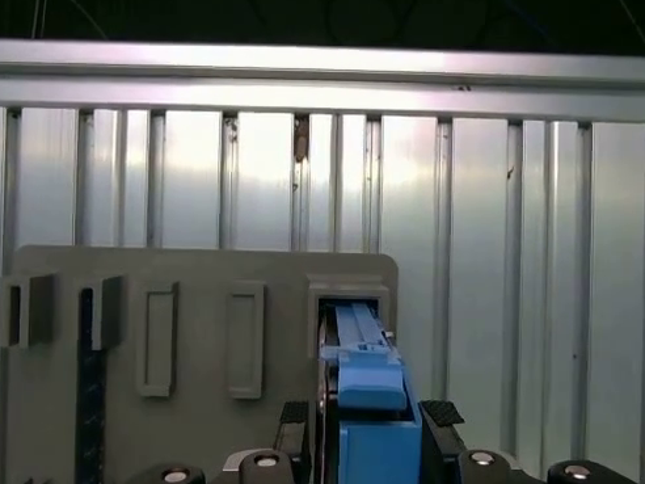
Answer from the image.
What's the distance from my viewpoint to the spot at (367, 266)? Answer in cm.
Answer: 28.1 centimetres
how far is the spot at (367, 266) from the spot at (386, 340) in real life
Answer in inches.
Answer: 4.4 inches
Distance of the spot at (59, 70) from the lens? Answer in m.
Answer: 0.288 metres
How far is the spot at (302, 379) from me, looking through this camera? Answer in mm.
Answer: 281 millimetres
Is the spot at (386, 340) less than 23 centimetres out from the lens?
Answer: yes
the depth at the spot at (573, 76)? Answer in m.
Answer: 0.283 metres
